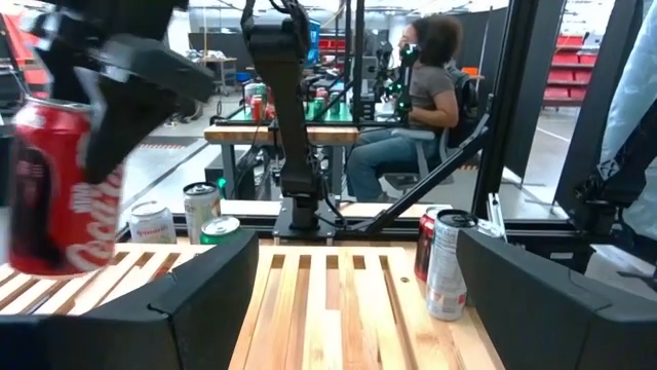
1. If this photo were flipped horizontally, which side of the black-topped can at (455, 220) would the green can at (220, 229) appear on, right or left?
Right
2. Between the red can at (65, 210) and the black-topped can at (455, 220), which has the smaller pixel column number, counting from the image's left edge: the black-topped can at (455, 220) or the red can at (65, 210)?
The red can
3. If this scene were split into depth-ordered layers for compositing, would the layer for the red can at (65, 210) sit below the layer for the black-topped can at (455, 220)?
No
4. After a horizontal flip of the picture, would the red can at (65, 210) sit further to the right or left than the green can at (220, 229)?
Right
